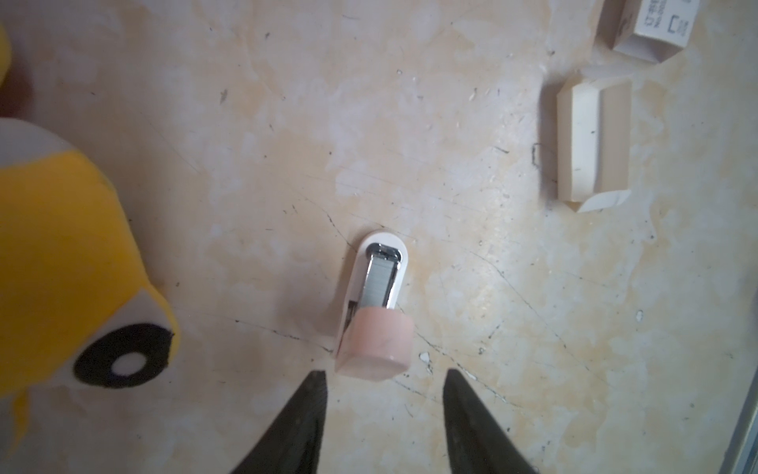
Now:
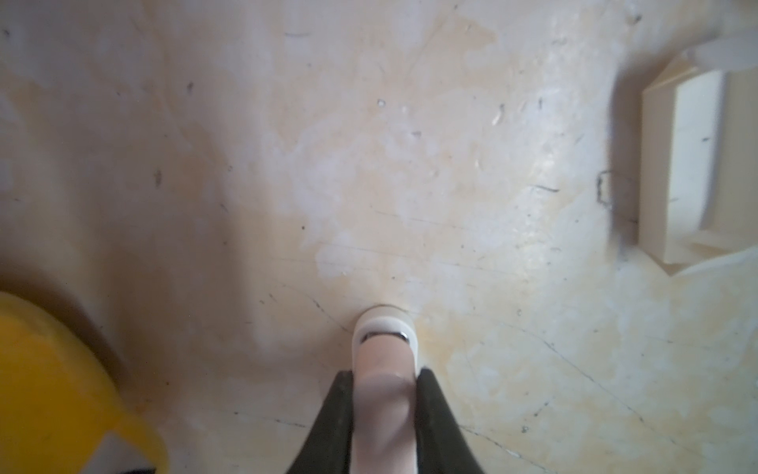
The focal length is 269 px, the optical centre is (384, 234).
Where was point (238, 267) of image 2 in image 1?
[271, 178]
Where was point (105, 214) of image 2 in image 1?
[169, 118]
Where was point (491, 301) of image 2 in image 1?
[461, 231]
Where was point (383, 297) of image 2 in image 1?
[383, 218]
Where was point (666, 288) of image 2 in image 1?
[576, 234]
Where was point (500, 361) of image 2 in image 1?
[465, 284]
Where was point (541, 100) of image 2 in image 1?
[499, 90]
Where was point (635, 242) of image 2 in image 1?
[556, 196]
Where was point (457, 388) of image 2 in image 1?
[431, 307]
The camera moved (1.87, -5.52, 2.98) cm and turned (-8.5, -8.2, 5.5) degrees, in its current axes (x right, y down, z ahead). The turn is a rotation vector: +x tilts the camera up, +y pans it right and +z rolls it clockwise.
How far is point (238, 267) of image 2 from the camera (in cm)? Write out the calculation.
Same point in image 1: (271, 178)
Lens distortion: small
Corrected for the turn = (271, 178) rotated by (8.5, 8.2, -5.5) degrees = (304, 148)
Disparity in y = 148 - 267 = -119 px
Pixels from centre = 148 - 234 = -86 px
Depth = (focal length * move down - pixels from centre * move ahead) / disparity = (269 * (-5.52) - (-86) * 2.98) / (-119) = (-1484.88 - (-256.28)) / (-119) = -1228.6 / (-119) = 10.3 cm
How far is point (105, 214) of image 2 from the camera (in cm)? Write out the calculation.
Same point in image 1: (169, 118)
Lens distortion: small
Corrected for the turn = (169, 118) rotated by (8.5, 8.2, -5.5) degrees = (203, 102)
Disparity in y = 102 - 214 = -112 px
Pixels from centre = 102 - 234 = -132 px
Depth = (focal length * move down - pixels from centre * move ahead) / disparity = (269 * (-5.52) - (-132) * 2.98) / (-112) = (-1484.88 - (-393.36)) / (-112) = -1091.52 / (-112) = 9.7 cm
